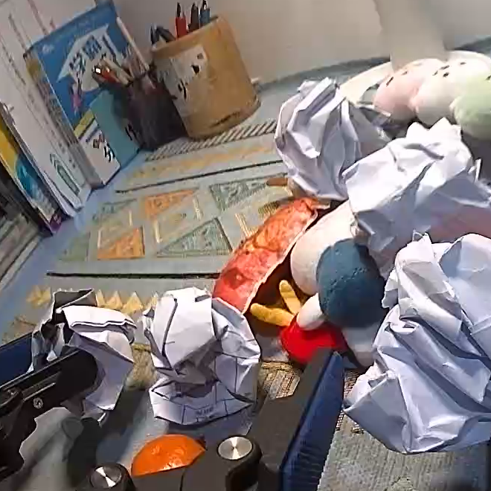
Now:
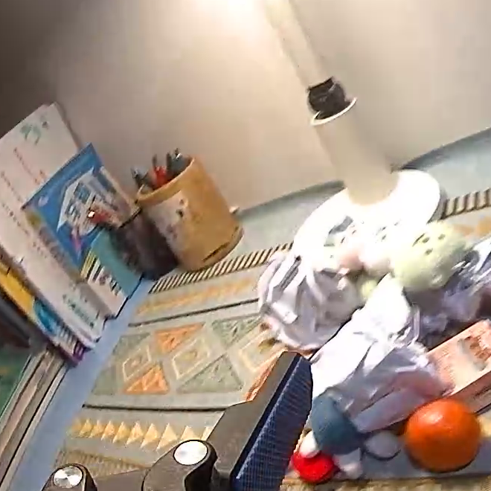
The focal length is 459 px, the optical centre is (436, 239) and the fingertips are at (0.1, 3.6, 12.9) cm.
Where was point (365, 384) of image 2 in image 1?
[415, 216]
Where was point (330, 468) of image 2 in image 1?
[335, 347]
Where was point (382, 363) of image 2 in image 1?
[443, 189]
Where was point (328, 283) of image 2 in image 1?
[365, 125]
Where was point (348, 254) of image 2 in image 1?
[396, 93]
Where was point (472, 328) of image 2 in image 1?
out of view
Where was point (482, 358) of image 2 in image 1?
out of view
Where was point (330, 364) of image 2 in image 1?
[365, 183]
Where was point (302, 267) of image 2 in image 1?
[339, 92]
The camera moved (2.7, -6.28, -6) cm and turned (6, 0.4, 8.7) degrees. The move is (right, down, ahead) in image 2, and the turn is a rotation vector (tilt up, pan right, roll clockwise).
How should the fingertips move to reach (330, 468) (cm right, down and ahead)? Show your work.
Same point in image 1: (335, 347)
Lens distortion: too large to triangulate
Depth ~ 23.9 cm
Right of the camera ~ -6.2 cm
Down from the camera ~ 13.4 cm
Offset = (right, down, depth) - fingertips = (-6.2, 13.4, 23.9) - (0.1, 3.6, 12.9) = (-6.3, 9.8, 11.0) cm
Is that point where the fingertips would close? no
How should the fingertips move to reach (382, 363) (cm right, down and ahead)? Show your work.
Same point in image 1: (443, 189)
Lens distortion: small
Without the rotation = (443, 189) rotated by (-6, -0.4, -8.7) degrees = (436, 237)
Parallax in y = 237 - 363 = -126 px
Pixels from centre = 237 - 239 = -2 px
Depth = (focal length * move down - pixels from centre * move ahead) / parallax = (459 * (-6.28) - (-2) * (-6)) / (-126) = (-2882.52 - 12) / (-126) = -2894.52 / (-126) = 23.0 cm
Right of the camera ~ -2.8 cm
Down from the camera ~ 6.4 cm
Offset = (right, down, depth) - fingertips = (-2.8, 6.4, 23.0) - (0.1, 3.6, 12.9) = (-2.9, 2.8, 10.1) cm
Is that point where the fingertips would close? no
